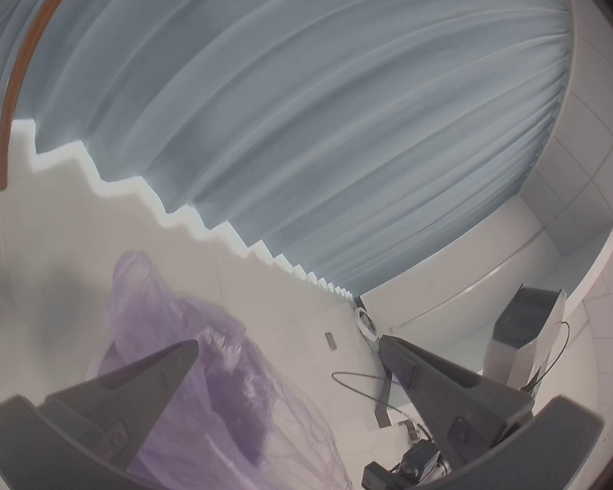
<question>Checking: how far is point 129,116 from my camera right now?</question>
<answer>approx. 10.5 in</answer>
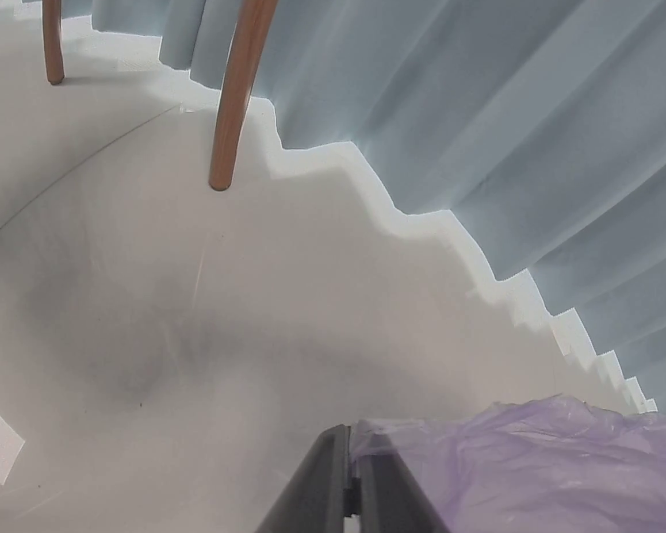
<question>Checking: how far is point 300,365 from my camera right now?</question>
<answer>approx. 10.9 in</answer>
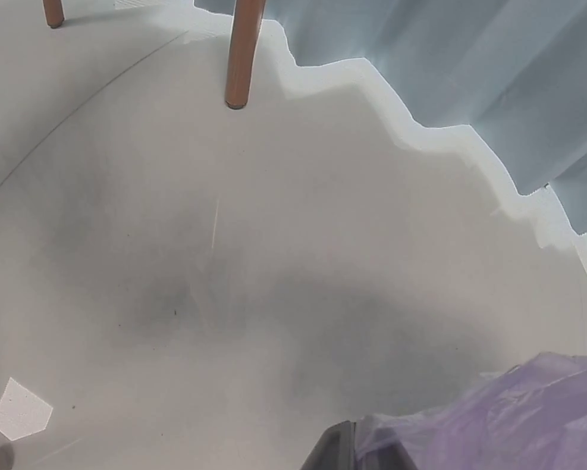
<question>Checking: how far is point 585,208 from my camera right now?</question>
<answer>approx. 15.4 in</answer>
